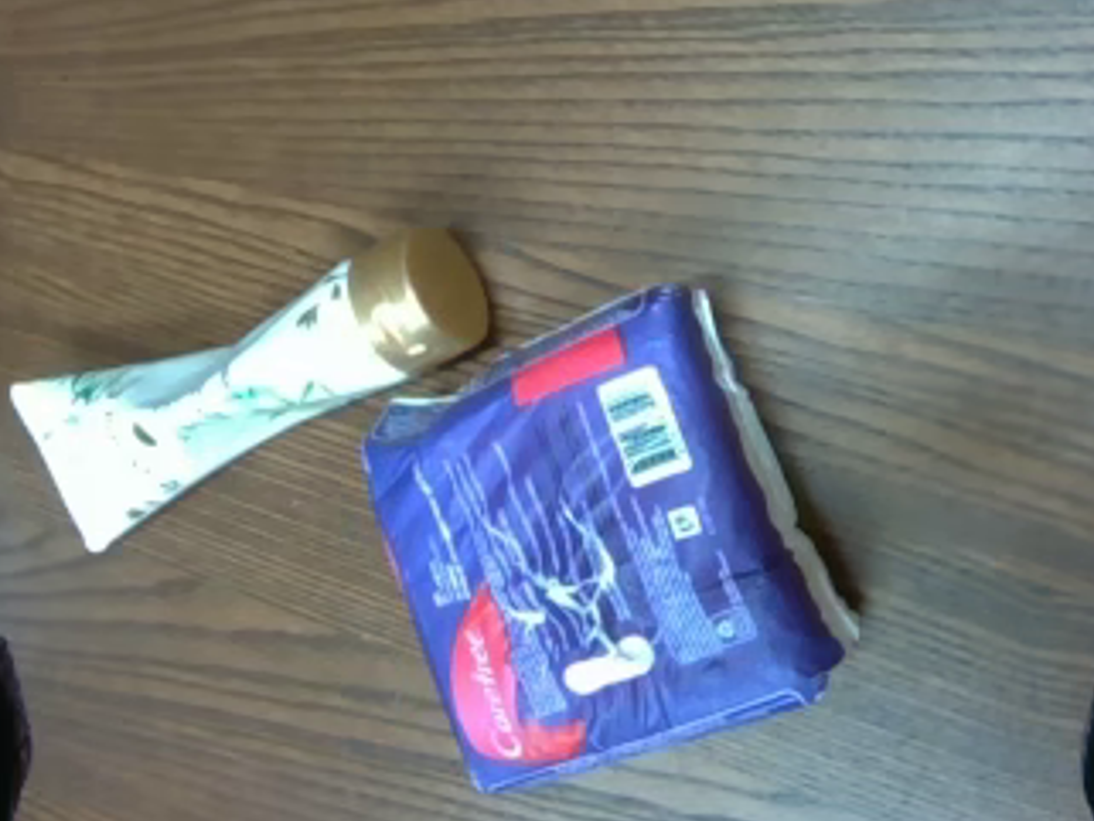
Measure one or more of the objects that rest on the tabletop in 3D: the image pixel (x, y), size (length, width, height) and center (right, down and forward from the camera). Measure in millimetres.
white tube with gold cap: [117, 444], [207, 68, 53], [-111, -5, 420] mm

